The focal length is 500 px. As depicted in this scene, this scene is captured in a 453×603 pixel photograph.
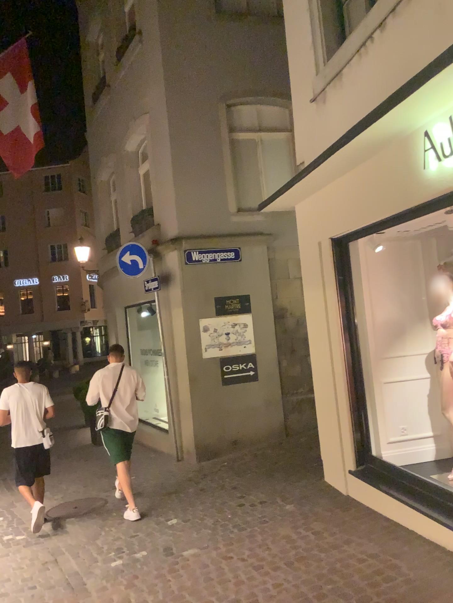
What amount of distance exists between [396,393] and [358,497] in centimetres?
103

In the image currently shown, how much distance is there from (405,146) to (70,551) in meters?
4.27

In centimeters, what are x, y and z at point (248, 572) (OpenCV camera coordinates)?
(16, 200, 361)

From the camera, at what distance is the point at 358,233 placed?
4.23 metres

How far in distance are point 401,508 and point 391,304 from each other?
184 cm

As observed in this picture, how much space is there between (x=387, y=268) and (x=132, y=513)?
11.4ft

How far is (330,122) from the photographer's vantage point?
4664 mm

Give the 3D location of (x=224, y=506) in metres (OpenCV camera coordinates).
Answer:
(-0.01, 2.10, 4.99)

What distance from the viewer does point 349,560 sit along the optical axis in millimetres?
3545

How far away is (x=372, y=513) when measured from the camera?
14.1 ft

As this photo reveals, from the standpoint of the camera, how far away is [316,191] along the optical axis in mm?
4695

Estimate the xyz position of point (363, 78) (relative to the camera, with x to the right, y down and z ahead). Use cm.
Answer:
(111, -176, 406)

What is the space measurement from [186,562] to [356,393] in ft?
7.19

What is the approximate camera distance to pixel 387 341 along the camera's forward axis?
15.9ft

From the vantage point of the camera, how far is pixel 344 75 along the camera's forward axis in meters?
4.39

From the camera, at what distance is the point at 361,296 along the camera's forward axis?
16.1 feet

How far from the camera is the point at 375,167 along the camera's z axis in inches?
153
